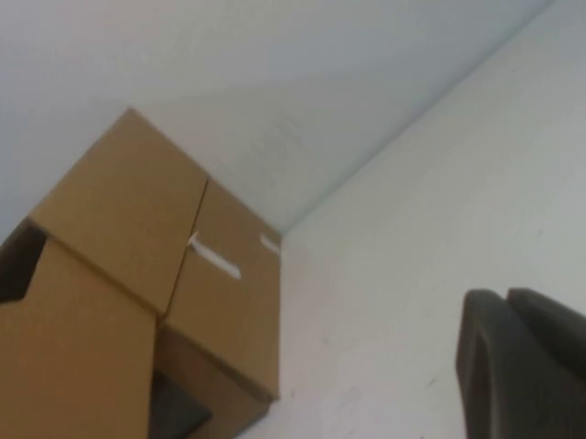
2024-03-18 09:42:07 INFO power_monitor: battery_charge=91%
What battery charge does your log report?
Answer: The log reports a battery charge of 91%.
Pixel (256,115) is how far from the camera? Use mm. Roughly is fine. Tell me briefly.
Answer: The distance between the lens and pixel (256,115) is 694mm.
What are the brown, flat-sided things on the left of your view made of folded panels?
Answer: They look like cardboard boxes.
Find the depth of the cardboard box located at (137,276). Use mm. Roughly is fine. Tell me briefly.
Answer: The camera is separated from the cardboard box located at (137,276) by 474mm.
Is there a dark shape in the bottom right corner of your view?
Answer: Yes, a blurry dark shape fills the bottom right corner.
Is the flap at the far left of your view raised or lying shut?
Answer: It is raised, leaving a dark gap beneath it.
